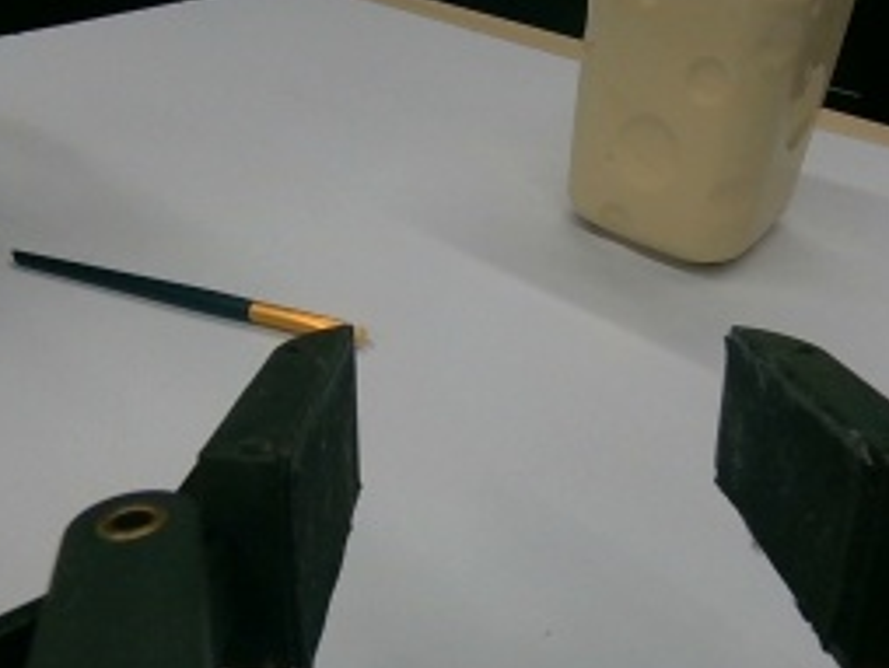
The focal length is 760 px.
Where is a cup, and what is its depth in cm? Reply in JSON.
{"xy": [705, 89], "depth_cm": 26.5}
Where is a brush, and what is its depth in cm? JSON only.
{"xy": [169, 292], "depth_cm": 27.8}
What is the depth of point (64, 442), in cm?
22.5
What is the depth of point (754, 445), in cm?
9.2
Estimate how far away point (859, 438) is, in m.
0.073
